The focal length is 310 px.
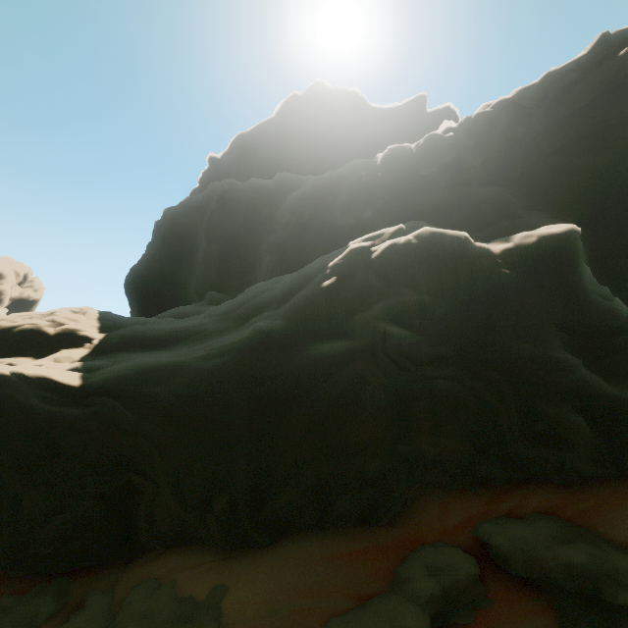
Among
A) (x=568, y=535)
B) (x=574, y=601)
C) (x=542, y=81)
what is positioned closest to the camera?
(x=574, y=601)

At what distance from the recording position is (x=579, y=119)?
16656 mm

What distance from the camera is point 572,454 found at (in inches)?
356

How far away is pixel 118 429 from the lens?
10000 mm

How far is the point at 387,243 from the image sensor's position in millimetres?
11148

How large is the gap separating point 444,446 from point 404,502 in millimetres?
2296

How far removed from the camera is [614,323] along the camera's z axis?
28.2 feet

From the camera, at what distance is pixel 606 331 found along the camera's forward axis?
8.70 metres

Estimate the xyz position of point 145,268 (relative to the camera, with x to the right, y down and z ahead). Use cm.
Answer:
(-1623, -440, 3028)

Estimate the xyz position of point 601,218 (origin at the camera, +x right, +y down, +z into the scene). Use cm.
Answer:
(1396, -464, 1522)

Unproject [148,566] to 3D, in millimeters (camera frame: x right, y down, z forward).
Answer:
(-5438, 8311, 10328)

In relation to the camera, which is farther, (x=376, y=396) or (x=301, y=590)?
(x=376, y=396)

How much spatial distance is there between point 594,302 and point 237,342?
9925 mm

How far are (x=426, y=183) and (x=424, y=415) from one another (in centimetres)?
1455

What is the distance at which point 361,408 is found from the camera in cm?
980

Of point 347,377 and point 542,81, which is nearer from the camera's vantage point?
point 347,377

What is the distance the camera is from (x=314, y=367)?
30.0 ft

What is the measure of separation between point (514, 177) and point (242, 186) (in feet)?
70.4

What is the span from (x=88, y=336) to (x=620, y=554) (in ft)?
60.3

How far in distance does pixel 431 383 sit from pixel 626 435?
17.3 ft

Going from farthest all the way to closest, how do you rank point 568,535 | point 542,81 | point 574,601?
1. point 542,81
2. point 568,535
3. point 574,601

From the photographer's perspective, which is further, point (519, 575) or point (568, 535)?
point (568, 535)

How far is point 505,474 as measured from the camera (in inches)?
370
